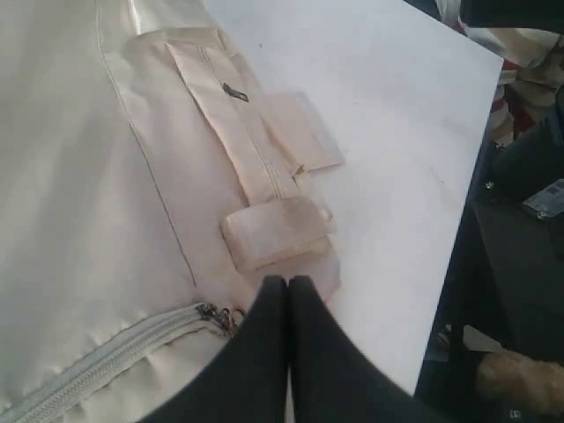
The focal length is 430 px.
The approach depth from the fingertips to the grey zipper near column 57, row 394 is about 11.3cm.
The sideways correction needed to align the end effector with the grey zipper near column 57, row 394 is 14.2cm to the left.
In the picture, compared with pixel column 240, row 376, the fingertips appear higher.
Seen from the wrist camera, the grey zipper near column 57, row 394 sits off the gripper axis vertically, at 14.4cm down.
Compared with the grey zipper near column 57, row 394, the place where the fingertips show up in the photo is higher.
